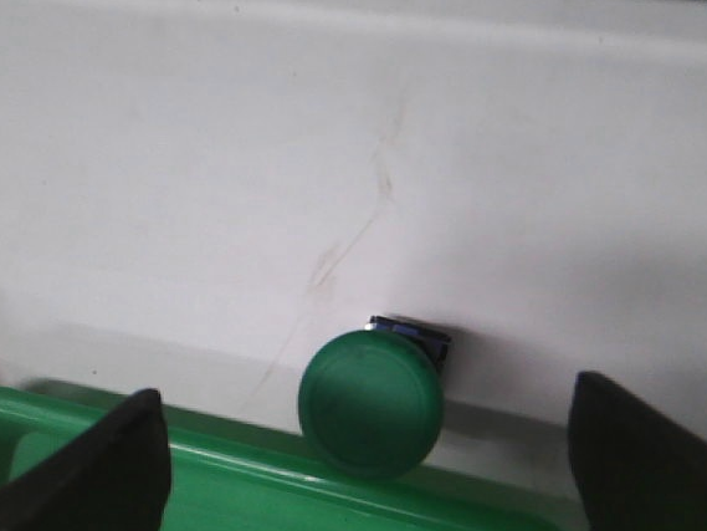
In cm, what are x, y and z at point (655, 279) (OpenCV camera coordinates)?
(10.8, 0.5, 22.0)

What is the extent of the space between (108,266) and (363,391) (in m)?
0.150

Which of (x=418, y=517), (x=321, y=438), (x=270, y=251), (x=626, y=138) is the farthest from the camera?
(x=270, y=251)

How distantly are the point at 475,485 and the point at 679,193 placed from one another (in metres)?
0.129

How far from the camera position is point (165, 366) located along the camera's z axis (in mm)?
251

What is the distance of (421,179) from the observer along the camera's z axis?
23.9 centimetres

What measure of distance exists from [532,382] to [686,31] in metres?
0.140

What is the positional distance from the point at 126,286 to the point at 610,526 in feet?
0.697

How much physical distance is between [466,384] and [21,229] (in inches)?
7.93

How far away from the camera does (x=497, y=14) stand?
0.780 feet

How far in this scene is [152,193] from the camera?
0.261 meters

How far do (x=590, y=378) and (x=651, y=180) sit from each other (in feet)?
0.458

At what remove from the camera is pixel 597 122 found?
0.227 metres

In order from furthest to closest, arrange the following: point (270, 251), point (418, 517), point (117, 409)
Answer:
point (270, 251) > point (418, 517) > point (117, 409)

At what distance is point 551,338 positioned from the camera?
22.5 centimetres

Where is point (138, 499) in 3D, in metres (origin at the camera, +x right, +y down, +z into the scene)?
(-0.035, 0.038, 0.101)

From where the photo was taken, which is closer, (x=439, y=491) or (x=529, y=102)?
(x=439, y=491)

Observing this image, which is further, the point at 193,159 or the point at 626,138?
the point at 193,159

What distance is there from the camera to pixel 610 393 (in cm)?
10.2

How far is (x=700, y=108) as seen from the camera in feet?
0.724

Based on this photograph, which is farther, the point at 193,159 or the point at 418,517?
the point at 193,159

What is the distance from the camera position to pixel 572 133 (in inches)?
9.01

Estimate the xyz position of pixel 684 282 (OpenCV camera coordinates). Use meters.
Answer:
(0.118, 0.006, 0.218)
